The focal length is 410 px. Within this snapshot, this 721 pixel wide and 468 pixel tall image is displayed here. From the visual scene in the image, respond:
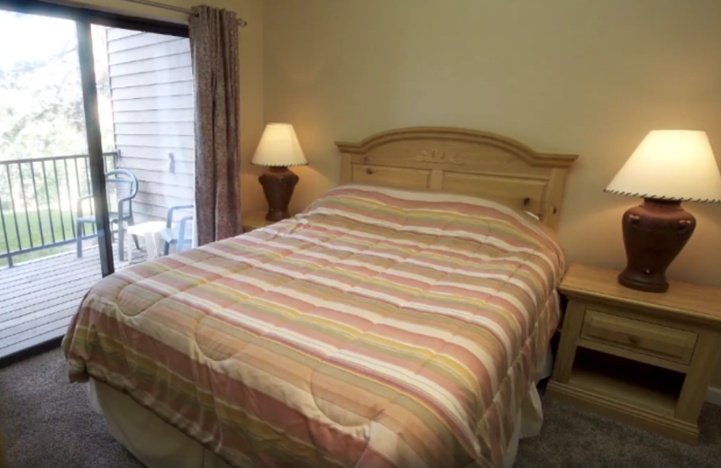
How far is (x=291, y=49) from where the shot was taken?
3096 millimetres

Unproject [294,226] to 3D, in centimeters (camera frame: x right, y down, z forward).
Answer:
(-38, -4, 239)

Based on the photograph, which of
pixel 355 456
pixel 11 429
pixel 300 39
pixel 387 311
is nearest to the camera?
pixel 355 456

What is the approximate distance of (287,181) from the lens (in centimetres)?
298

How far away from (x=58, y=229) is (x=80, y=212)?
0.36 m

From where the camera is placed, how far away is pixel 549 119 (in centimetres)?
230

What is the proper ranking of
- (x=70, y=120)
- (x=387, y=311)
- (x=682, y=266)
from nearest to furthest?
(x=387, y=311)
(x=682, y=266)
(x=70, y=120)

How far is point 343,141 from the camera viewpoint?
2.99 meters

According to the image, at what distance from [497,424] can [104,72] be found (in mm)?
2919

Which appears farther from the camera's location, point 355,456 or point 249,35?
point 249,35

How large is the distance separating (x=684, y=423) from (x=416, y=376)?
5.13ft

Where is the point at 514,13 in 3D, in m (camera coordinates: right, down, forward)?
(0.85, -1.22, 2.29)

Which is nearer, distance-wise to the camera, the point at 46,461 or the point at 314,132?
the point at 46,461

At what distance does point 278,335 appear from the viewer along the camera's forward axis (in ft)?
3.95

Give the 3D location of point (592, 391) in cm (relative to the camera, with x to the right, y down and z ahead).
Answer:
(112, 76, 199)

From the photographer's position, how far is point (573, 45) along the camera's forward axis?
2.18m

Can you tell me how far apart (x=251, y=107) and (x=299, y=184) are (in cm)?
71

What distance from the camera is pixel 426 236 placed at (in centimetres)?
223

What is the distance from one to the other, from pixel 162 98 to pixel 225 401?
2605mm

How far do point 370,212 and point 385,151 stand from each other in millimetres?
563

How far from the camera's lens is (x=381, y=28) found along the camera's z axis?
2.70 meters

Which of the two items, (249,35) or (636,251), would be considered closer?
(636,251)

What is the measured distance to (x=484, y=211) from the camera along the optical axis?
7.30ft
